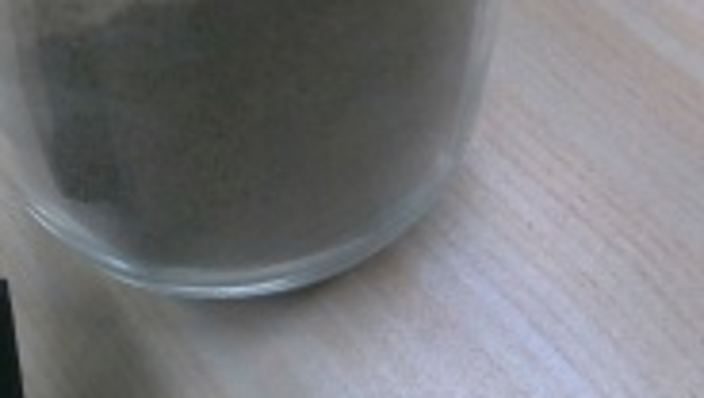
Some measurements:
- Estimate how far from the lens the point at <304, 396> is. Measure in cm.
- Approx. 7.7 cm.
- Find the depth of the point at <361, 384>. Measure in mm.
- Approx. 77 mm.
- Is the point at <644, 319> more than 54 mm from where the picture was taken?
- Yep.
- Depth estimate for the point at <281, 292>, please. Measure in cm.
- Approx. 8.2 cm.
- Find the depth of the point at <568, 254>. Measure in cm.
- Approx. 8.4 cm.
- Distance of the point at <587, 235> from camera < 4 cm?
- Nope.
